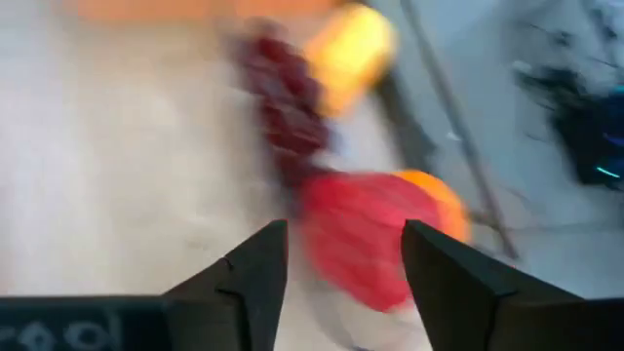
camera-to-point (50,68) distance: 20.9 centimetres.
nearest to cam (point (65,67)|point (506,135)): Point (65,67).
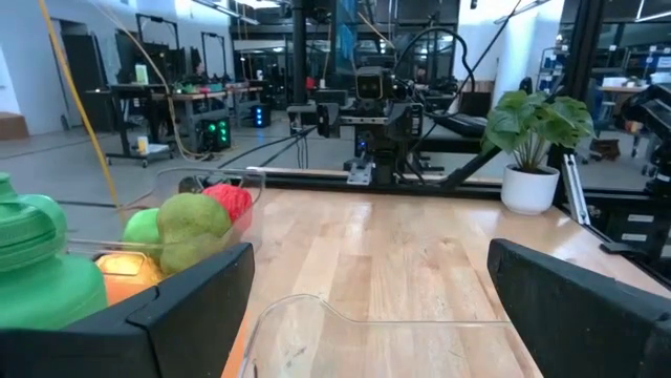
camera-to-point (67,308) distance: 17.6 centimetres.
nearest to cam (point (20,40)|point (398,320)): Point (398,320).
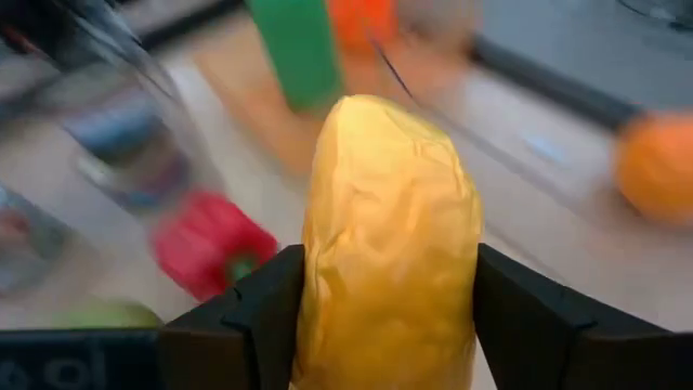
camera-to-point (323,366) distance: 8.5 centimetres.
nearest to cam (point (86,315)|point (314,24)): Point (86,315).
